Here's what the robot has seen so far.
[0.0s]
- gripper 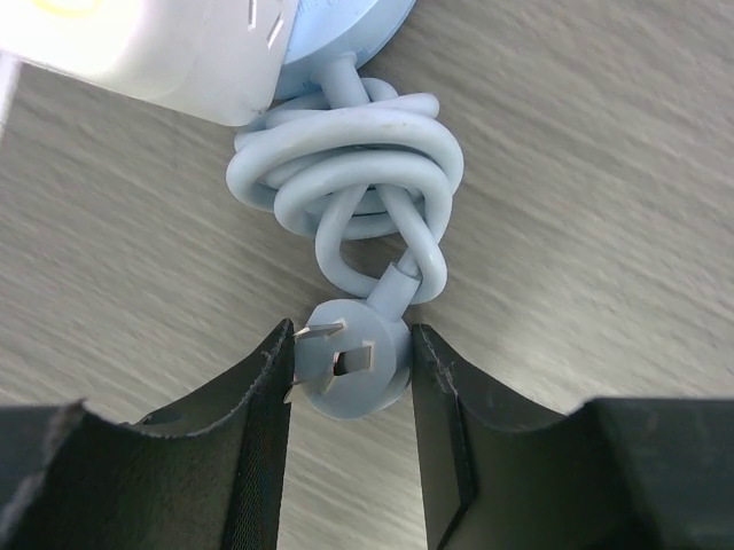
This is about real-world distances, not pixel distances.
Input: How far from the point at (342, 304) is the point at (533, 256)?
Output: 6.3 cm
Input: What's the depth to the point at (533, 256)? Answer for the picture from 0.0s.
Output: 14.3 cm
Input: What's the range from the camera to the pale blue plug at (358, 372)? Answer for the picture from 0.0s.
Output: 12.9 cm
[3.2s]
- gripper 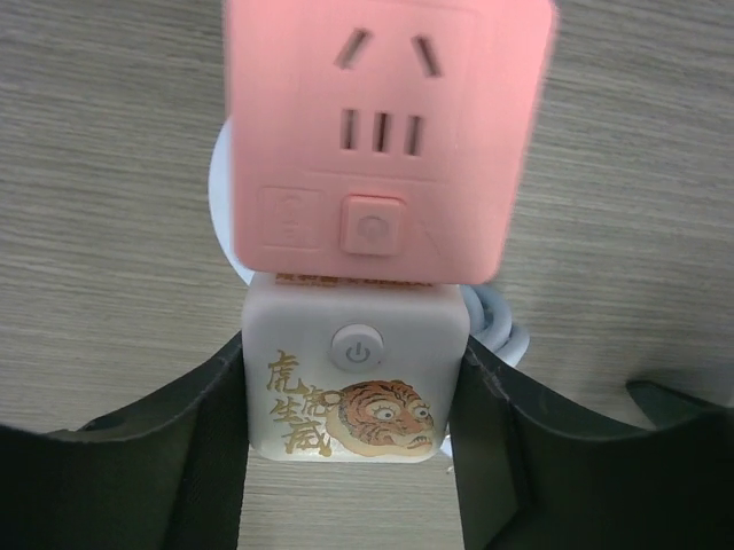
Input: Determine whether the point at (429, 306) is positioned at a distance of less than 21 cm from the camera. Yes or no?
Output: yes
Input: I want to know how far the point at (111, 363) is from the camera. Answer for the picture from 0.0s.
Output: 16.5 cm
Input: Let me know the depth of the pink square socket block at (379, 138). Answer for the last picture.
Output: 8.8 cm
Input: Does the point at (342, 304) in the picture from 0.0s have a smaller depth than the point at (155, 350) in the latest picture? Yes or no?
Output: yes
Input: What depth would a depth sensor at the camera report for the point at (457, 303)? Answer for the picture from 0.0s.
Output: 14.8 cm
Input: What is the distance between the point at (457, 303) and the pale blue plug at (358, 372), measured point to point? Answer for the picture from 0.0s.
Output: 4.2 cm
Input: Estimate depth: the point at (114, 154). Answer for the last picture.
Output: 16.8 cm
